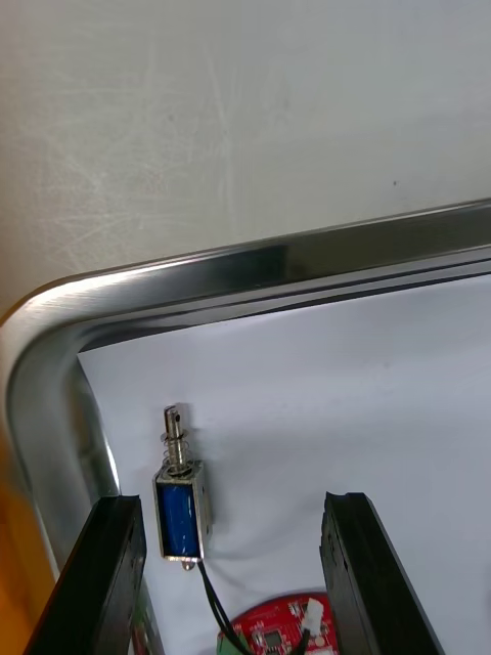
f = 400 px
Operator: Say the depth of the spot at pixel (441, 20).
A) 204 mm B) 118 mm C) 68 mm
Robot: B)
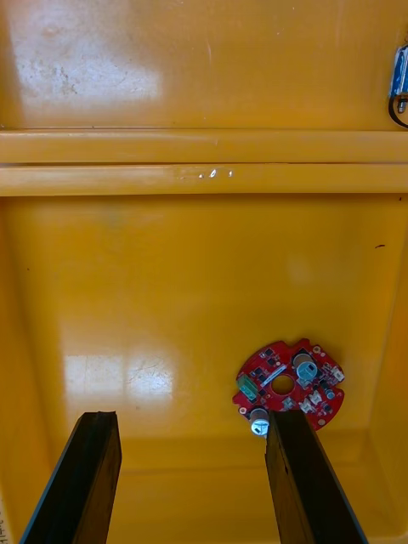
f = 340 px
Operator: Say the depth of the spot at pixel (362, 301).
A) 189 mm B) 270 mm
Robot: B)
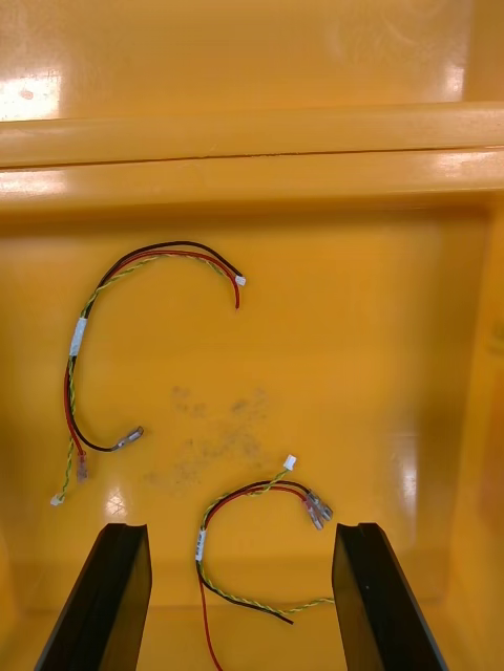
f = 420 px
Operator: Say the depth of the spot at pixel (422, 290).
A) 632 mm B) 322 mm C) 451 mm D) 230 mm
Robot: D)
